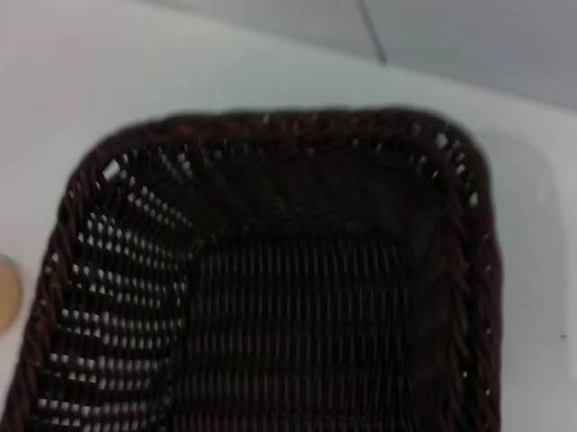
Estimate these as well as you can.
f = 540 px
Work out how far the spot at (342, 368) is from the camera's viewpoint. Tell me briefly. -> The estimated depth of the spot at (342, 368) from the camera is 33.0 cm.
